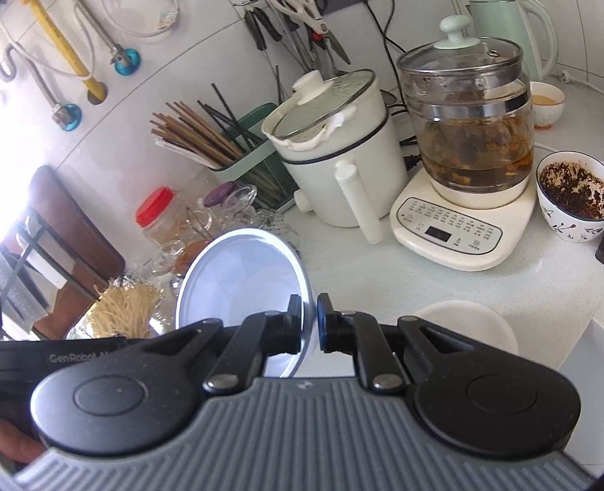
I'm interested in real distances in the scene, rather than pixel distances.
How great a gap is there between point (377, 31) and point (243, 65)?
12.75 inches

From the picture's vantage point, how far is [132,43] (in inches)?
13.61

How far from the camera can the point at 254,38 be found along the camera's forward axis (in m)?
0.40

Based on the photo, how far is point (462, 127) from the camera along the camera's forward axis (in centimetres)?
23.1

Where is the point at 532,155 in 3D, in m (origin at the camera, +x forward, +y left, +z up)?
(0.234, -0.261, 0.090)

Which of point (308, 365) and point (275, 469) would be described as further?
point (308, 365)

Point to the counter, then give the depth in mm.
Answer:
[378, 271], 343 mm

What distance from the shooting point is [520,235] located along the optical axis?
0.24 meters

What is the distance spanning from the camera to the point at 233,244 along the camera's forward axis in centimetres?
18.4

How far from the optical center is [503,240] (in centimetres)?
24.4

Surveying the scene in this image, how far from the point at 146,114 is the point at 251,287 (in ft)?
1.46

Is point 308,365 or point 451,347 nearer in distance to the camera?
point 451,347

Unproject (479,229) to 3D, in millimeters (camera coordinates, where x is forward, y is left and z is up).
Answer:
(268, -193, 5)

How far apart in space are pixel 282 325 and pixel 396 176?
32.3cm

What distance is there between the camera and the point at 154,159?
1.569ft

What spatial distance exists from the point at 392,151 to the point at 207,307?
0.976ft

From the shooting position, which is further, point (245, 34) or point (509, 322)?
point (245, 34)

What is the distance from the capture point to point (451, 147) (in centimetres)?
25.6
